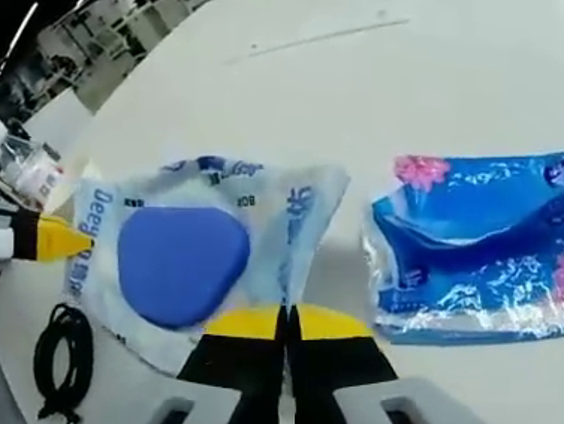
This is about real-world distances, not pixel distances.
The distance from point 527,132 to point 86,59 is 6117 millimetres.
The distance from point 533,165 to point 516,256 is 62 millimetres.
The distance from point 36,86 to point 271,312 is 6232 millimetres.
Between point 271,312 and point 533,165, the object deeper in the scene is point 533,165.
